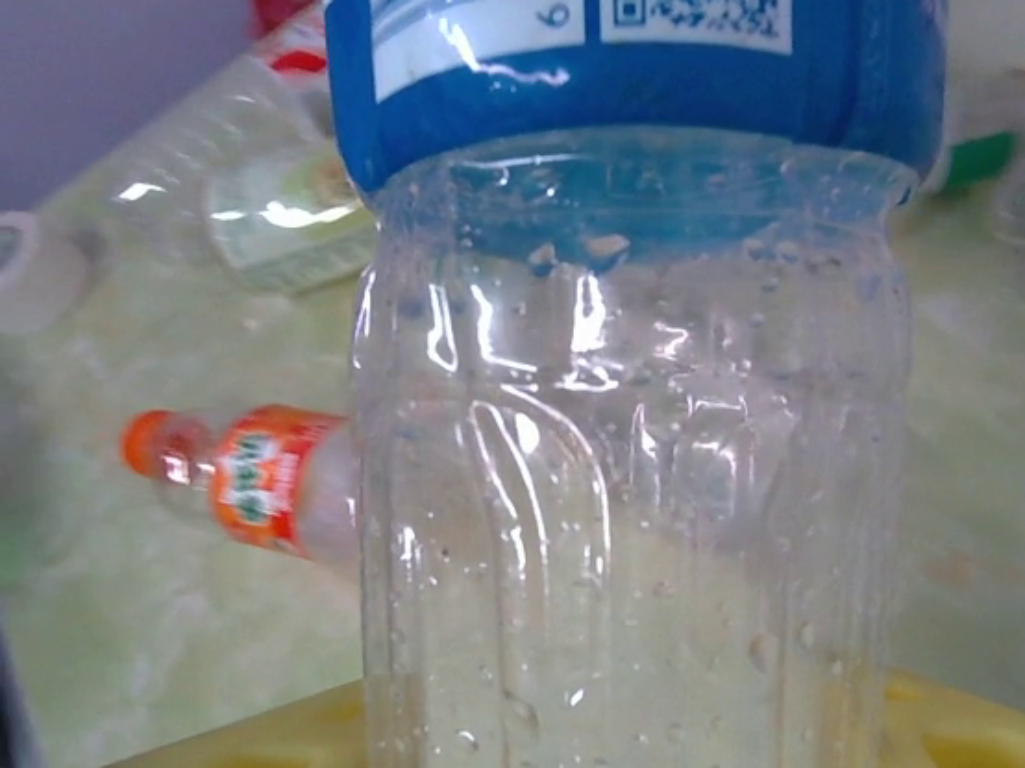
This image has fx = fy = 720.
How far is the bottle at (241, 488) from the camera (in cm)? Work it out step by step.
Physical size ≈ 5.0 cm
Opposite edges: (231, 538), (258, 408)
Apparent size = √((258 − 231)² + (538 − 408)²) = 133 px
Distance from the camera = focal length × physical size / apparent size = 720 × 5.0 / 133 = 27.1 cm
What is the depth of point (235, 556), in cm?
31.6
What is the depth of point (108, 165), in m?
0.48
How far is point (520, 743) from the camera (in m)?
0.07
